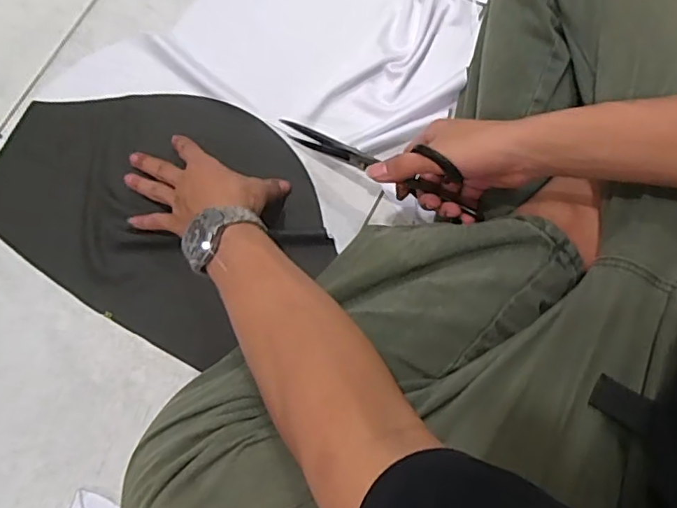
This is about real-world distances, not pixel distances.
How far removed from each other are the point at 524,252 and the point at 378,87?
26.2cm

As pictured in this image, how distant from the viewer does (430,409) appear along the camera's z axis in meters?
0.377

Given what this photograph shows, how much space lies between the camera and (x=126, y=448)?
54.7cm

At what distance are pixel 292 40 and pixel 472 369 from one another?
42.9 cm

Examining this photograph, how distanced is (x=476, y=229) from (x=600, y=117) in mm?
128

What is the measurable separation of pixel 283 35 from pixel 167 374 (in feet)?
1.286

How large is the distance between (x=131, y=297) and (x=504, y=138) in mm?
393

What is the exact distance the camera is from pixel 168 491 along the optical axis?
1.154 feet

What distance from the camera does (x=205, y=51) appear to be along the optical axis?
633 millimetres

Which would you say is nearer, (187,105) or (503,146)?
(503,146)

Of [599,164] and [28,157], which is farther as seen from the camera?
[28,157]

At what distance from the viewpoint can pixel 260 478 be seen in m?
0.353

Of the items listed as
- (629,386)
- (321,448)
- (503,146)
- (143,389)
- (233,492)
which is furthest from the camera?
(143,389)

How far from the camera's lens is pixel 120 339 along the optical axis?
0.569 m

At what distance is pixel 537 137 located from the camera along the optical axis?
424mm

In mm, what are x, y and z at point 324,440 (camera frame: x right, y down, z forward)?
(-7, 98, 295)

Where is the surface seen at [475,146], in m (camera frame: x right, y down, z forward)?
(0.111, -0.087, 0.442)

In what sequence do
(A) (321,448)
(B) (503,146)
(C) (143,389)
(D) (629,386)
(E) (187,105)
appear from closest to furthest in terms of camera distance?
(A) (321,448), (D) (629,386), (B) (503,146), (C) (143,389), (E) (187,105)

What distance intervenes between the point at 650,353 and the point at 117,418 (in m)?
0.480

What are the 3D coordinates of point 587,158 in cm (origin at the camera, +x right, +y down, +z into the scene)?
(19.3, -7.4, 41.7)

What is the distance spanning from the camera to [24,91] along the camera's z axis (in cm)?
63.6

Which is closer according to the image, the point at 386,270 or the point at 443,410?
the point at 443,410

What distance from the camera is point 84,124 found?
2.035 feet
